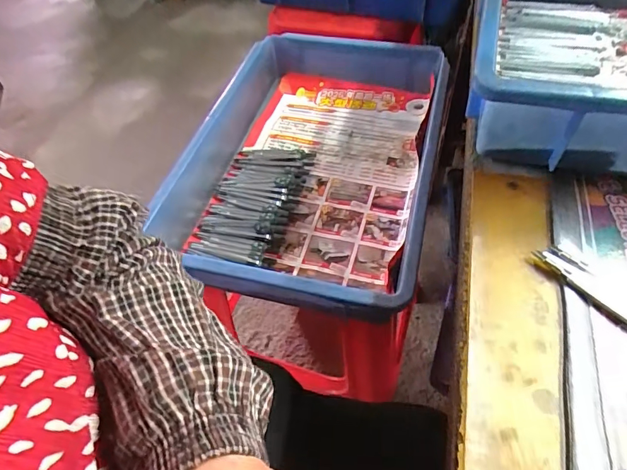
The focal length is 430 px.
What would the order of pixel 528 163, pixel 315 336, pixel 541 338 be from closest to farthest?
pixel 541 338 → pixel 528 163 → pixel 315 336

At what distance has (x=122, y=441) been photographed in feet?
0.681

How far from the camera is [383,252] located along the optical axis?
499 mm

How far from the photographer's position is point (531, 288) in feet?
0.923

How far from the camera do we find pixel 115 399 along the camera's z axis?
22.7 cm

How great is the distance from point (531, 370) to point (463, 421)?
53 mm

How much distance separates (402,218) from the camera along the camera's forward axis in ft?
1.702

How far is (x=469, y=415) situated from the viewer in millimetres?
233

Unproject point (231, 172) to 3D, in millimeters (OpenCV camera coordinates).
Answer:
(-112, -86, 588)

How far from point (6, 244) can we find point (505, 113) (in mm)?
323

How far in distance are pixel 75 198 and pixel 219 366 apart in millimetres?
161

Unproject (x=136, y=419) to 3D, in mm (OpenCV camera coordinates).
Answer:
(-85, 89, 206)

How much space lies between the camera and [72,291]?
26.7 cm

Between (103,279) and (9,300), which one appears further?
(103,279)

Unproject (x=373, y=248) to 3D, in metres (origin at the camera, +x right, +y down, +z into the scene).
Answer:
(0.071, 0.016, 0.503)

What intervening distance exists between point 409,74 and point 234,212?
0.348 meters

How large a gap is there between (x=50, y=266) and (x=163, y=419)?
0.128 metres

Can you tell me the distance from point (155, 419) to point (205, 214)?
0.369 m

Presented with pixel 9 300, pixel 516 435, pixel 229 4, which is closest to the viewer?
pixel 9 300

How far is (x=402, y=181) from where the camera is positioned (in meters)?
0.560

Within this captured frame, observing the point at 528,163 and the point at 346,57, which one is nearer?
the point at 528,163

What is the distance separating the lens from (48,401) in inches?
7.95

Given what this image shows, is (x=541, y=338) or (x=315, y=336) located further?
(x=315, y=336)
